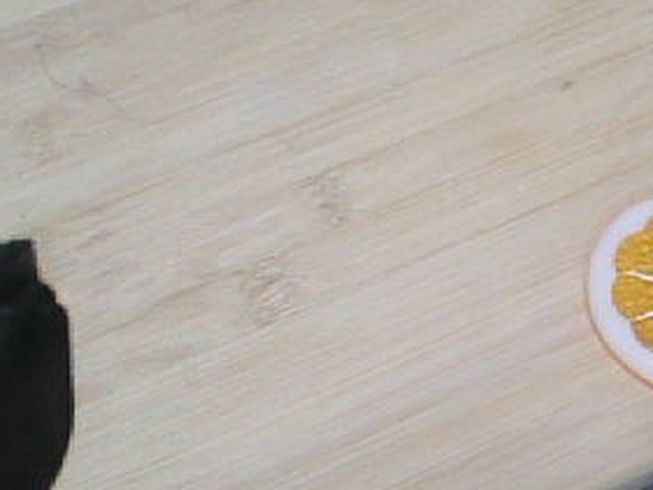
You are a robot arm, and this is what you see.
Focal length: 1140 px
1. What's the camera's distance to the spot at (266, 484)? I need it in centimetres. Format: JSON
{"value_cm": 29.0}
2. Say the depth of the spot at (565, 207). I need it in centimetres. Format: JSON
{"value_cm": 30.6}
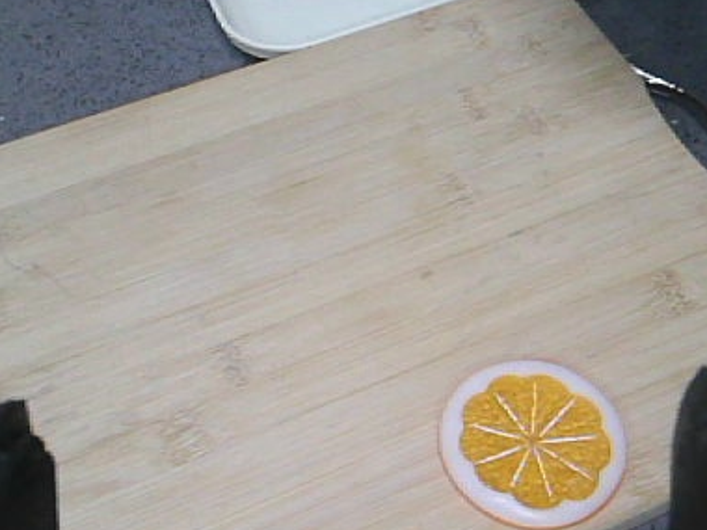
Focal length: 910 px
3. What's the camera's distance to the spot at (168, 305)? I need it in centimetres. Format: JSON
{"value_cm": 33.2}
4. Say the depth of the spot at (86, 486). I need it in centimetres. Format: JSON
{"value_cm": 29.5}
